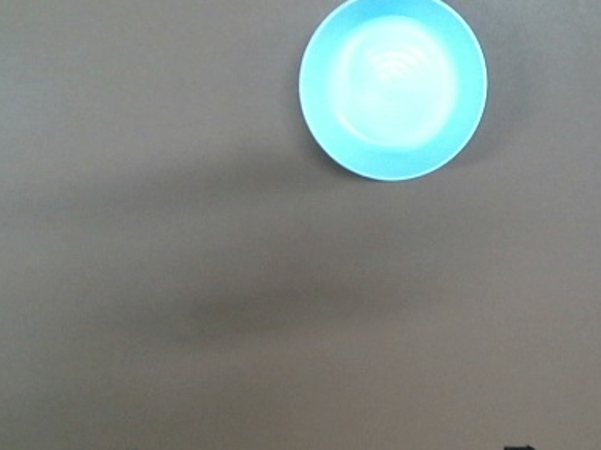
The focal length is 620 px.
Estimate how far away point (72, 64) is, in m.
0.435
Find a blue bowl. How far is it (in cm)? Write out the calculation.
Pixel: (393, 85)
Endpoints: (325, 152), (460, 17)
Size in pixels = sqrt((460 - 325)^2 + (152 - 17)^2) = 191 px
True size ≈ 12.7 cm
Depth = focal length * true size / size in pixels = 620 * 12.7 / 191 = 41.2 cm
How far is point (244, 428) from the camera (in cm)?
50.4
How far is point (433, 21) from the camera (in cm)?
40.8
